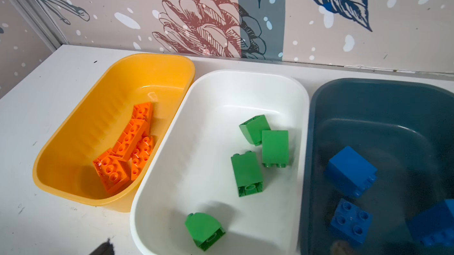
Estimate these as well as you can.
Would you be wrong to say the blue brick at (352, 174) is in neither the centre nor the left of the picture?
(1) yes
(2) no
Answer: (2) no
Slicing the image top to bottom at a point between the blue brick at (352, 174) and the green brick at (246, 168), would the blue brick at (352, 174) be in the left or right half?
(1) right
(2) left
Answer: (1) right
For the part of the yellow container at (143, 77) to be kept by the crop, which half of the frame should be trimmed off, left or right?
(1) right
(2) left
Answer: (1) right
